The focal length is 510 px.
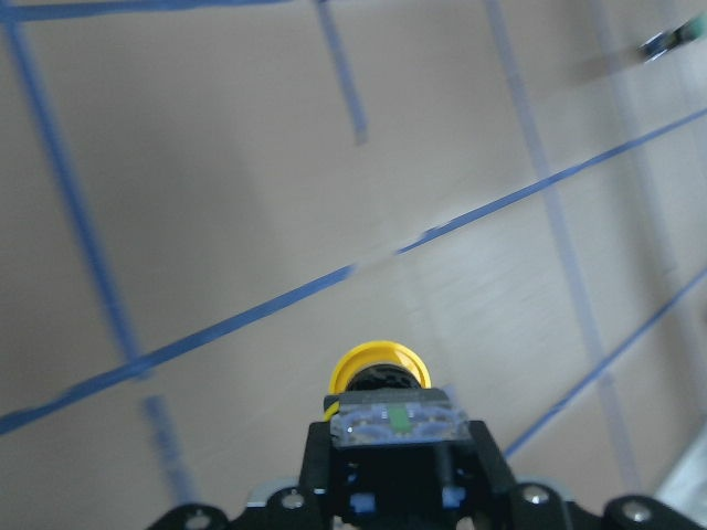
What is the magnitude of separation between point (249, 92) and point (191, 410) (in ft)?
0.819

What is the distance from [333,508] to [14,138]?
31.5 cm

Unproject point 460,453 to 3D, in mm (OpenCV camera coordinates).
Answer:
(27, 48, 133)

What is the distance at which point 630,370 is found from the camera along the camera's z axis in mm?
676

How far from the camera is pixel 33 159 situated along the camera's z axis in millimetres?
323

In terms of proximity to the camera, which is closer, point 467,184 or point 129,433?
point 129,433

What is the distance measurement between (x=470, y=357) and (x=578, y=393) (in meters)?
0.184

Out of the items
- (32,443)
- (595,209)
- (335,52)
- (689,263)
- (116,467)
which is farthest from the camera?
(689,263)

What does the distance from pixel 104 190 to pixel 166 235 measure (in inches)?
1.94

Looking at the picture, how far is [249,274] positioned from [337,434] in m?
0.272

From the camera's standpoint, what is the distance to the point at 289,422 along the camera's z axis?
397 millimetres

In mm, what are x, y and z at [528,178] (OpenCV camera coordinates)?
(203, -105, 606)

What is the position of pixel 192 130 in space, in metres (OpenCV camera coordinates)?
(-0.123, -0.102, 0.384)

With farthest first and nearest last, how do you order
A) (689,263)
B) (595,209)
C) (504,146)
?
(689,263)
(595,209)
(504,146)

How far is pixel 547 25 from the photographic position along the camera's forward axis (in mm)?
666

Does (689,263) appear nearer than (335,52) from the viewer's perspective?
No

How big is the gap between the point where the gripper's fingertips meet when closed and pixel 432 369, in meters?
0.332

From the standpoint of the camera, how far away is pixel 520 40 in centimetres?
63.0

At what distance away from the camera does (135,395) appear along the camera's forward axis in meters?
0.338

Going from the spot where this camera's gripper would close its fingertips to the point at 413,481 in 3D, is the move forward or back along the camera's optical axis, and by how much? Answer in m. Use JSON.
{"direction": "back", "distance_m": 0.033}

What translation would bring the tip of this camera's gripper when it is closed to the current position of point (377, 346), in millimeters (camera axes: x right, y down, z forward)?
(-4, -25, 49)

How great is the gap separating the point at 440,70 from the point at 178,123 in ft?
0.963

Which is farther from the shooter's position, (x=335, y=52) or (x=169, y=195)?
(x=335, y=52)

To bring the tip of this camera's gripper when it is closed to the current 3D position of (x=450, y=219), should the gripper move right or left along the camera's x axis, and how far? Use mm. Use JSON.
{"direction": "right", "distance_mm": 83}

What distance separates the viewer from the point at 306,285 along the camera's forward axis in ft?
1.381

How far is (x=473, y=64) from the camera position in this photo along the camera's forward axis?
1.886 ft

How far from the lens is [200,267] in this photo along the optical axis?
37.4 centimetres
